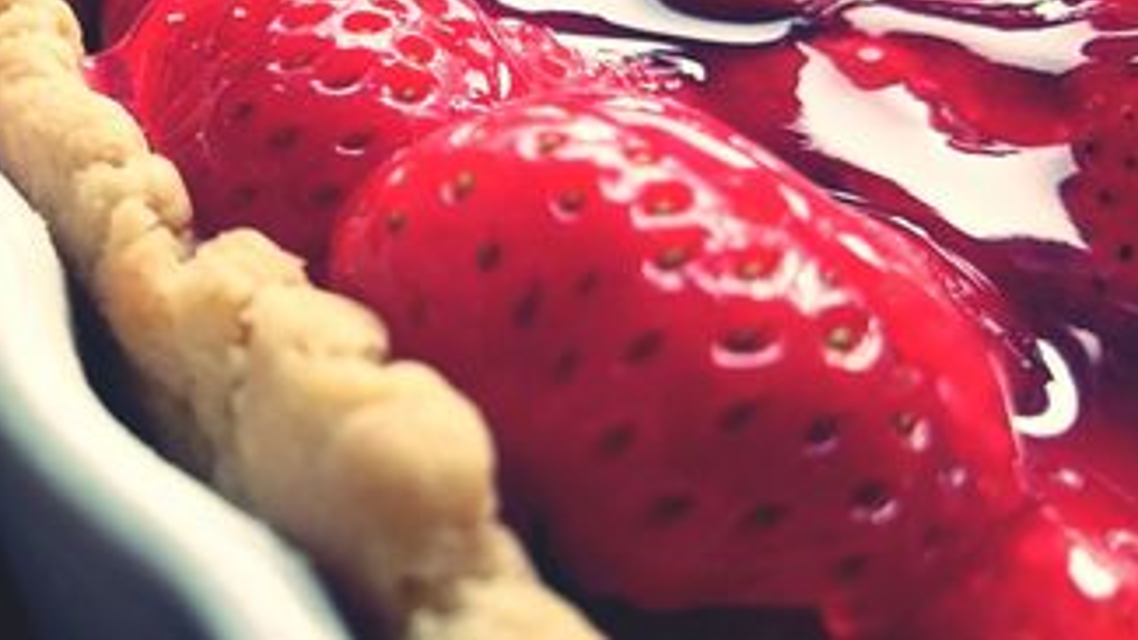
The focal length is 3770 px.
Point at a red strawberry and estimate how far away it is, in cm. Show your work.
Position in the image: (688, 354)
Endpoints: (379, 173), (982, 536)
Apparent span = √((982 - 379)² + (536 - 173)²) = 704 px
Physical span ≈ 3.5 cm
Distance = focal length · physical span / apparent span = 3770 · 3.5 / 704 = 18.7 cm
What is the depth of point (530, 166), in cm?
19.0
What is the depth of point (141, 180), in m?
0.21
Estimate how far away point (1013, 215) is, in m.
0.22
